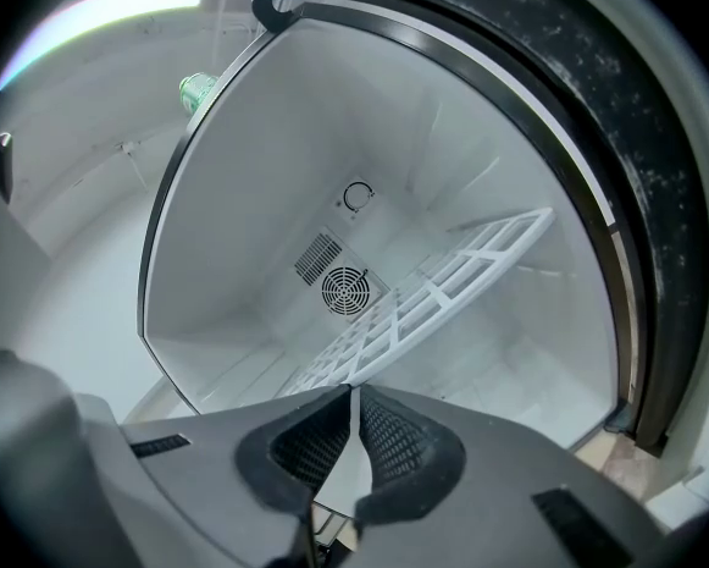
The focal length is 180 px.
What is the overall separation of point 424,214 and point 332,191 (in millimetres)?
146

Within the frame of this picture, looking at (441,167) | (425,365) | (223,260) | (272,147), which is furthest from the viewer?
(425,365)

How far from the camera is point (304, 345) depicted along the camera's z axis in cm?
34.4

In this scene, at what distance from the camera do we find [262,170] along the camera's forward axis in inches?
6.27

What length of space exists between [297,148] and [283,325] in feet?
0.98

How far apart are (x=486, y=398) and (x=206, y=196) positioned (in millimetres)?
423

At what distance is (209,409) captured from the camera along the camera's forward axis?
171 millimetres

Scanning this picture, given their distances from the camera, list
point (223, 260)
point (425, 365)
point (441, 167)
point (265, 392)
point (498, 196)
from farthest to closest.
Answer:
point (425, 365), point (265, 392), point (223, 260), point (441, 167), point (498, 196)

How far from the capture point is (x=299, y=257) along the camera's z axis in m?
0.31

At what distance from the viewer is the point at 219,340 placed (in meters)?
0.25

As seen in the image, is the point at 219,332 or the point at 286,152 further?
the point at 219,332

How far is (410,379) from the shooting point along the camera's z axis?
306 millimetres

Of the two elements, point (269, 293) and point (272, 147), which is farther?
point (269, 293)

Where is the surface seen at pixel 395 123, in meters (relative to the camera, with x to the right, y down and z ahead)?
(0.031, -0.123, 0.115)

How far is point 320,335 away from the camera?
334 mm

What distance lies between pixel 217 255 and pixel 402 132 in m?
0.23

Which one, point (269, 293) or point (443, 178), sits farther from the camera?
point (269, 293)

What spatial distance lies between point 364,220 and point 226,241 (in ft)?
0.63

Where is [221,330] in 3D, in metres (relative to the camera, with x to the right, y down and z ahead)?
(-0.225, 0.076, 0.267)

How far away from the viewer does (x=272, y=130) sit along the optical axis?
0.419 ft

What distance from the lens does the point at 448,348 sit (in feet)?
0.94

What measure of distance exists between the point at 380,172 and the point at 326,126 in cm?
10.8

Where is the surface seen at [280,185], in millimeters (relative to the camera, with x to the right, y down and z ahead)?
(-87, -117, 195)
